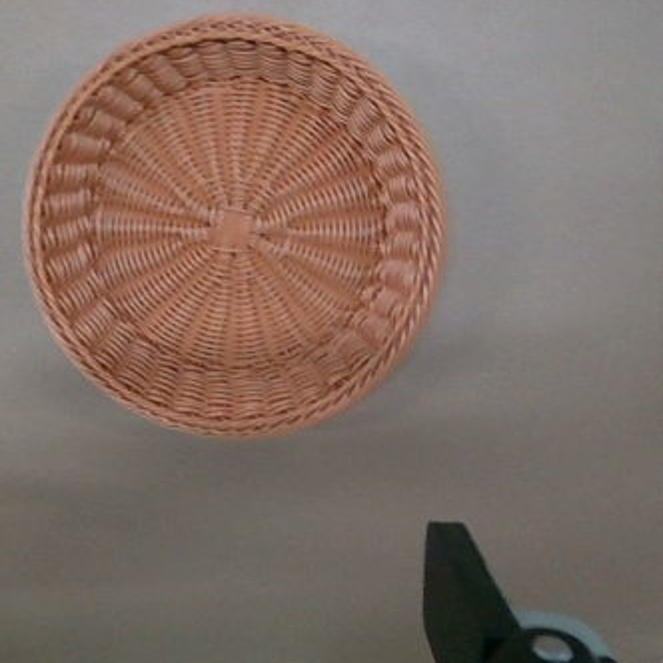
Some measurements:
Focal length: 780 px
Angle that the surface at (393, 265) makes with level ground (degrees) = 55
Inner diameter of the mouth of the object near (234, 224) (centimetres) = 27.6
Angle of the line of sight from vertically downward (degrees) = 12
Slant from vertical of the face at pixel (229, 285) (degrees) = 89
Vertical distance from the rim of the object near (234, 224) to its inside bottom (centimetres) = 4.4
